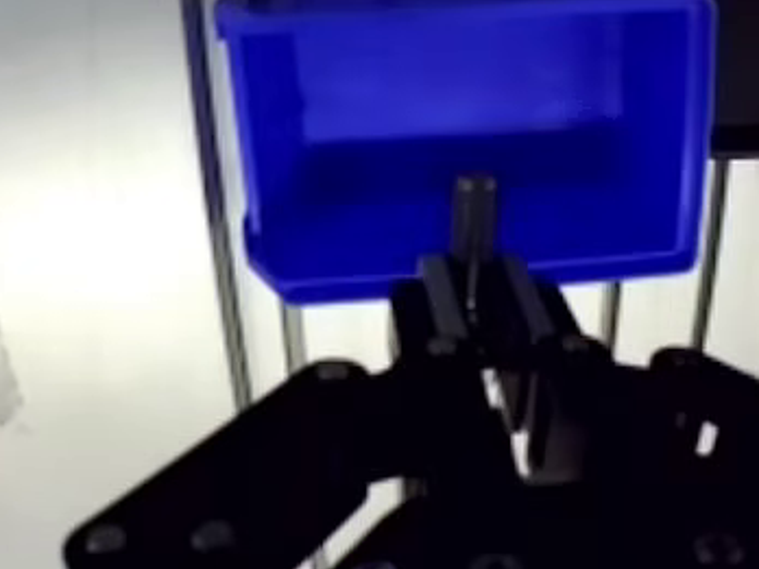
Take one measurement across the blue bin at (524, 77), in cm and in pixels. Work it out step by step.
True span ~ 17.0 cm
Opposite edges: (243, 150), (709, 116)
Apparent span = sqrt((709 - 243)**2 + (150 - 116)**2) = 467 px
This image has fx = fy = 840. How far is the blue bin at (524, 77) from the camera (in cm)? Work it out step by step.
Distance = focal length * true span / apparent span = 840 * 17.0 / 467 = 30.6 cm
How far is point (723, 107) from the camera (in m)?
0.33
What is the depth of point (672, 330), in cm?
38.1
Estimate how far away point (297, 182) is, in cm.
34.1
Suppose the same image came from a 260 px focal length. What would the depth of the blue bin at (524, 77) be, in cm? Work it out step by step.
Distance = focal length * true span / apparent span = 260 * 17.0 / 467 = 9.5 cm
